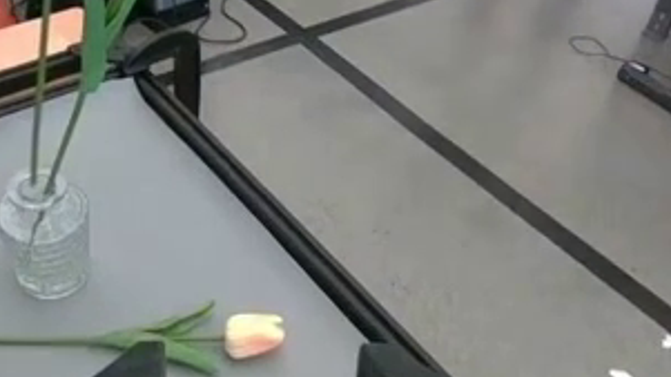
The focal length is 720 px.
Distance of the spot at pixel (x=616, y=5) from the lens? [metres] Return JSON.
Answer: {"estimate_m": 2.96}
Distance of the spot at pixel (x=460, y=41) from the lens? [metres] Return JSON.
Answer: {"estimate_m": 2.63}
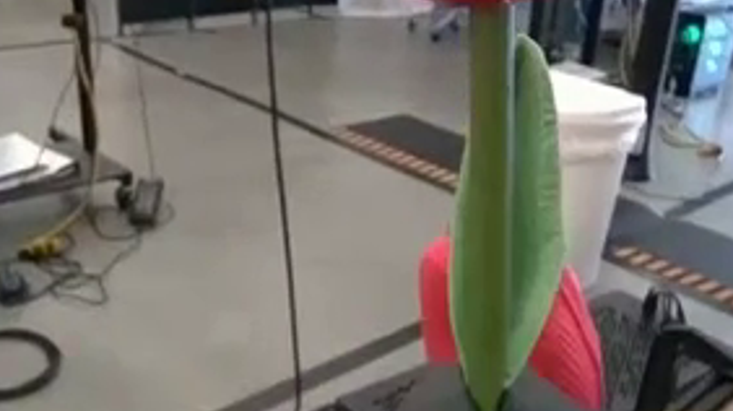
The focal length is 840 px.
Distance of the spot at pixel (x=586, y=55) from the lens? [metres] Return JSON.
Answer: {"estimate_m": 4.61}
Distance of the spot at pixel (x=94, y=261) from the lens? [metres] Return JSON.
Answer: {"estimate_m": 2.64}
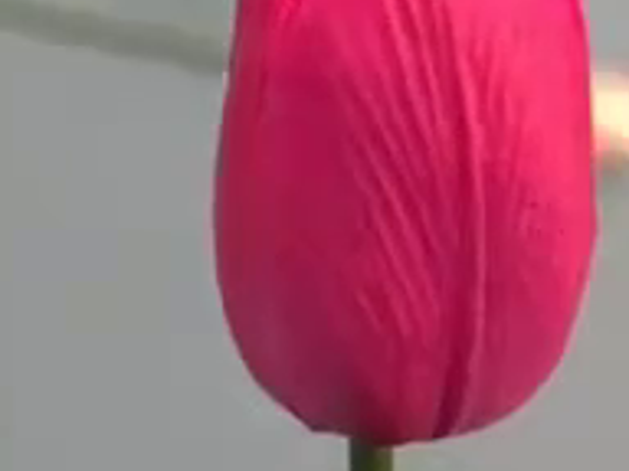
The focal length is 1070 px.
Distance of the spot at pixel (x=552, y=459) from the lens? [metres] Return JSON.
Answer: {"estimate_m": 0.37}
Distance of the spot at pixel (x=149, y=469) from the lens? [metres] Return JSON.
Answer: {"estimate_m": 0.37}
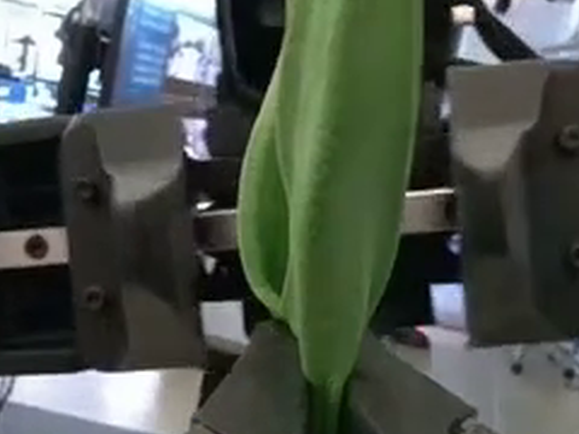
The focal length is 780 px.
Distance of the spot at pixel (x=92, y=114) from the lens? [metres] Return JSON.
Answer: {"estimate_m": 0.18}
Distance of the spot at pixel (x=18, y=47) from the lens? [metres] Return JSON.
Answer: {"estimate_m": 5.05}
